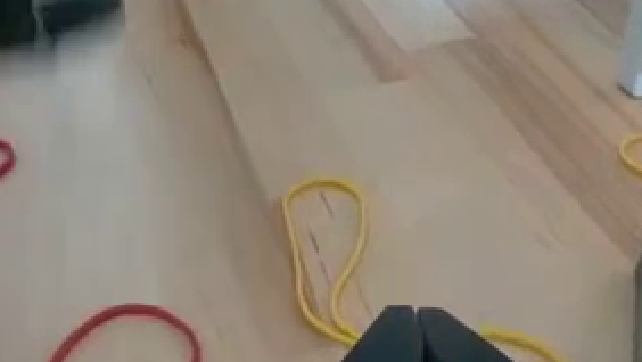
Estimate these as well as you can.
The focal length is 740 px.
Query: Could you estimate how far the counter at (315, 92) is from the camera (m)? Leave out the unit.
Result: 0.344
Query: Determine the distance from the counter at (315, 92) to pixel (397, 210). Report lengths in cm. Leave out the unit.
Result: 9.0
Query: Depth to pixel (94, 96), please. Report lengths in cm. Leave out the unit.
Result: 34.6
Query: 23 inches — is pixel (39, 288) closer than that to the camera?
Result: yes
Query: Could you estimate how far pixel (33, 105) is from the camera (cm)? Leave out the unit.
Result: 34.2
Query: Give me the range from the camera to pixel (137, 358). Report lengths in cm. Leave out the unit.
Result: 22.8
